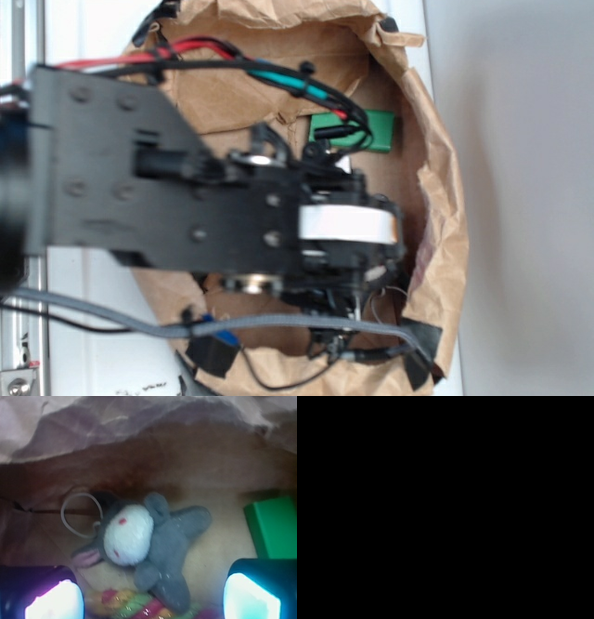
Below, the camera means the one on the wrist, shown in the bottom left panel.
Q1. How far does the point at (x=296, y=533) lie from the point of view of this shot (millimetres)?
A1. 123 millimetres

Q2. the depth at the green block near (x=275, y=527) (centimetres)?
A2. 12.5 centimetres

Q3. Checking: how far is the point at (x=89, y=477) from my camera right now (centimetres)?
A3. 12.8 centimetres

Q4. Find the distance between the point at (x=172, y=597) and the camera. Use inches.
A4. 4.1 inches

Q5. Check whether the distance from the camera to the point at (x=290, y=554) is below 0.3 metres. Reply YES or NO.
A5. YES

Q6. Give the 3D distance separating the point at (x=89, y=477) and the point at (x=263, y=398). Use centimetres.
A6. 10.4 centimetres

